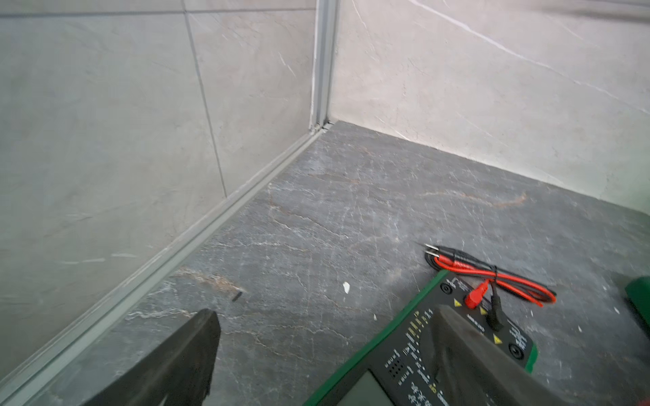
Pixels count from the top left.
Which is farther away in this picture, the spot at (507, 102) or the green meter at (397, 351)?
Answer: the spot at (507, 102)
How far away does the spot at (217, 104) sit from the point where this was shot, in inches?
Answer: around 11.3 inches
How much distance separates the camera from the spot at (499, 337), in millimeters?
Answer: around 170 millimeters
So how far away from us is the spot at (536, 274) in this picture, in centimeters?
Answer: around 24.6 centimeters
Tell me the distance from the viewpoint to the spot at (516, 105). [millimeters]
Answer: around 375 millimeters
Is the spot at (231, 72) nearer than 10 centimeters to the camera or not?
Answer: no
